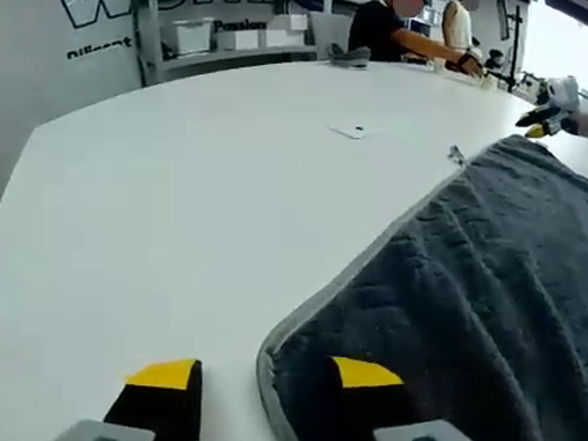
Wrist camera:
Taking depth into account, the surface at (286, 33) and the surface at (80, 64) are 167 centimetres apart.
Taking depth into account, the surface at (237, 48) and the surface at (241, 146) are 202 centimetres apart.
Taking depth into account, the surface at (361, 89) and the surface at (480, 363) are 61 centimetres apart.
